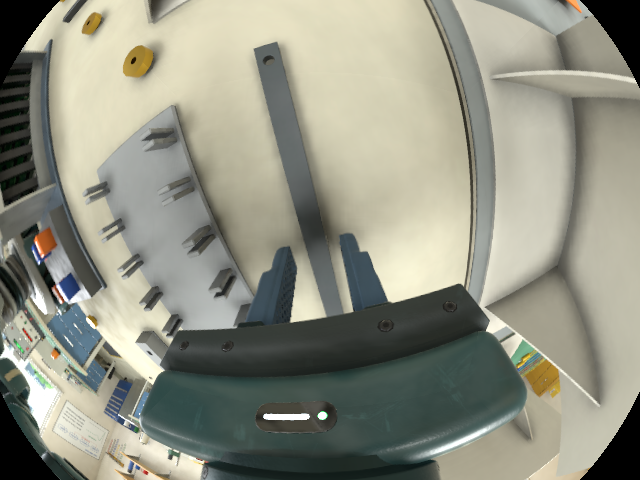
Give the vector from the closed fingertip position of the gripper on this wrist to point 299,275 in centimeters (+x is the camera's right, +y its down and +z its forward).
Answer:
(-1.5, 2.1, 2.4)

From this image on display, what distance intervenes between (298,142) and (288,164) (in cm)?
1.6

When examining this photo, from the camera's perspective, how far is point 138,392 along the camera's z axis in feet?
5.919

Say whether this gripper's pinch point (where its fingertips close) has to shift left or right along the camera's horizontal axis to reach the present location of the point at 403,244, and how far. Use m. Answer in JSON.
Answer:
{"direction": "right", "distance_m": 0.070}

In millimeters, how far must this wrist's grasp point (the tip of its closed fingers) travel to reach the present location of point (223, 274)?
77

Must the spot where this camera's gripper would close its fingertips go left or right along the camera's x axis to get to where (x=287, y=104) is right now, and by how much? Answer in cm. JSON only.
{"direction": "left", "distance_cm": 1.8}

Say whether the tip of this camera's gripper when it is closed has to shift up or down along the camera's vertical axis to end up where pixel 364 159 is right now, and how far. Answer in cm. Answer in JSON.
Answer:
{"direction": "up", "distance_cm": 6.3}

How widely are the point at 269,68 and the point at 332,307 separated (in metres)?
0.191

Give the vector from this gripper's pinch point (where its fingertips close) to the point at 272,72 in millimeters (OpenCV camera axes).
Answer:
(-28, -113, -50)

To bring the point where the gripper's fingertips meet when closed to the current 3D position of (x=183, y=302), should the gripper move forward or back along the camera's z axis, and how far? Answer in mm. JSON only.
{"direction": "forward", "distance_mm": 32}

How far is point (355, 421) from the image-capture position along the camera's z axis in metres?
0.033

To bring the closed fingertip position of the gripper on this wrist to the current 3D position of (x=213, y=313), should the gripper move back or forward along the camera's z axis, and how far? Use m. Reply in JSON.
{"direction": "forward", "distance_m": 0.037}

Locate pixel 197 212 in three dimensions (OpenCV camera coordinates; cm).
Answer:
(-9.3, -2.1, 14.3)

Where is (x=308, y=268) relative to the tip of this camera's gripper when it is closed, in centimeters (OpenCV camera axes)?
(-0.7, 1.5, 2.1)

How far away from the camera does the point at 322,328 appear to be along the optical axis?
0.060 meters

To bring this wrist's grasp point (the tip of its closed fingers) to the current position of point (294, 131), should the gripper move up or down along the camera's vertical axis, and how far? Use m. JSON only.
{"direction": "up", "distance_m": 0.076}

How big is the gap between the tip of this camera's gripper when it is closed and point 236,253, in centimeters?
6.8

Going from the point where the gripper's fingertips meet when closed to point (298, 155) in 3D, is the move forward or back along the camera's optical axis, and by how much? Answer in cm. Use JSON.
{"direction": "back", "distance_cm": 2.5}

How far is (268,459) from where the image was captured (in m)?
0.024
